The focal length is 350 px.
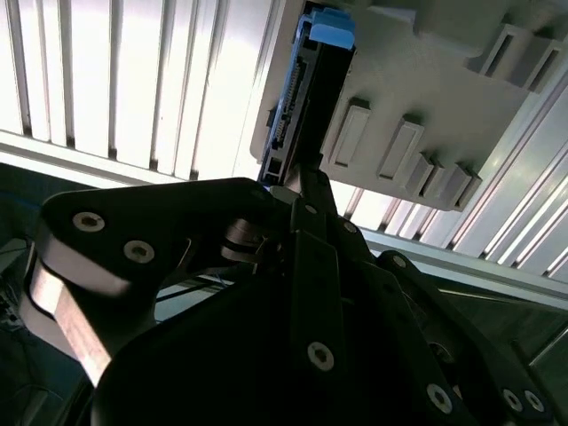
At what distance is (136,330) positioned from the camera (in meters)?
0.071

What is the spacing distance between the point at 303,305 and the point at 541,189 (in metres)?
0.354

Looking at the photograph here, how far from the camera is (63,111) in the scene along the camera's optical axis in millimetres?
314

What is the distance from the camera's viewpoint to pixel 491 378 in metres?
0.084

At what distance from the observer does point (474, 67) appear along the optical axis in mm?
260

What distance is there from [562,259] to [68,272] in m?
0.459

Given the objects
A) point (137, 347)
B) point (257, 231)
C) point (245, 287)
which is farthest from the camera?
point (257, 231)

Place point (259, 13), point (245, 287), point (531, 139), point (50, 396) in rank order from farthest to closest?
point (50, 396) > point (531, 139) > point (259, 13) > point (245, 287)

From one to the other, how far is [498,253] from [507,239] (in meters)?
0.020

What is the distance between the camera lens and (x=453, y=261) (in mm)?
383

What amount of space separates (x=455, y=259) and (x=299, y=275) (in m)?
0.352

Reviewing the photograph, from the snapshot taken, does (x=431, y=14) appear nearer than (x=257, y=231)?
No

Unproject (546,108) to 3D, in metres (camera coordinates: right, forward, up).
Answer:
(0.220, 0.291, 0.086)

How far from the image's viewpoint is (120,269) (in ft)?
0.225

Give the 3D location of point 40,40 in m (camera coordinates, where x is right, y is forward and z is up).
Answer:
(-0.198, 0.284, 0.140)

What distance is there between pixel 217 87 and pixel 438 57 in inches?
7.02

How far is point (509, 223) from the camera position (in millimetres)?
352

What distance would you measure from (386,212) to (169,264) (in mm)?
307

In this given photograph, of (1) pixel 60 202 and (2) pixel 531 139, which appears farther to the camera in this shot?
(2) pixel 531 139

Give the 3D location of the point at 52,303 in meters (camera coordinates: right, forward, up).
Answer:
(-0.051, 0.077, -0.021)

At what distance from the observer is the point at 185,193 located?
0.321 ft

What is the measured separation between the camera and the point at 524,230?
356 mm

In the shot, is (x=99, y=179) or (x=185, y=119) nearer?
(x=185, y=119)
